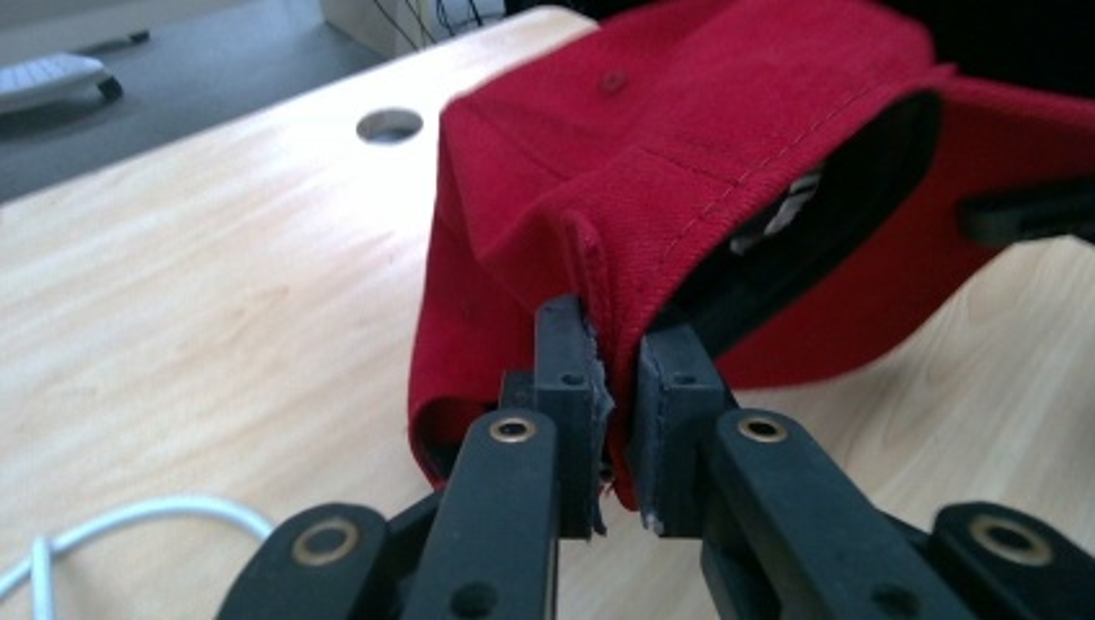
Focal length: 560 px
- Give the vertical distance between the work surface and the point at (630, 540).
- Roughly 0.0 centimetres
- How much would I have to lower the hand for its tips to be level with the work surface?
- Roughly 14.1 centimetres
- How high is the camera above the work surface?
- Roughly 23.1 centimetres
